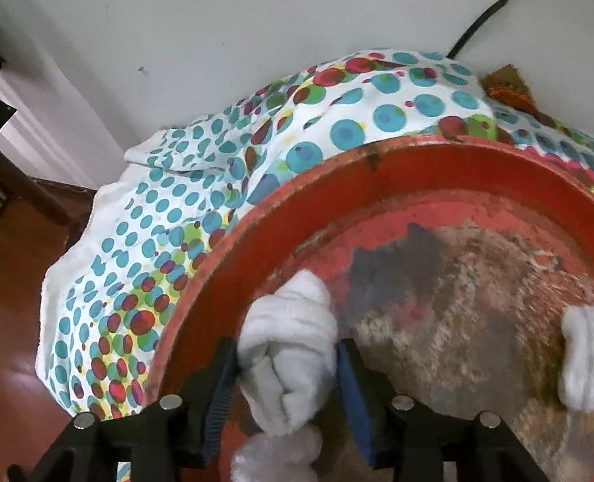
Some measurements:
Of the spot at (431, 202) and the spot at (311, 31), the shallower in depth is the spot at (431, 202).
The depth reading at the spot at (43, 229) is 109 cm.
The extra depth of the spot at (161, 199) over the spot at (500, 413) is 31 cm.
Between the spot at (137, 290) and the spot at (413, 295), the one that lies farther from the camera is the spot at (137, 290).
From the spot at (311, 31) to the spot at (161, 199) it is 31 cm.
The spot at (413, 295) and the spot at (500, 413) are 9 cm apart.
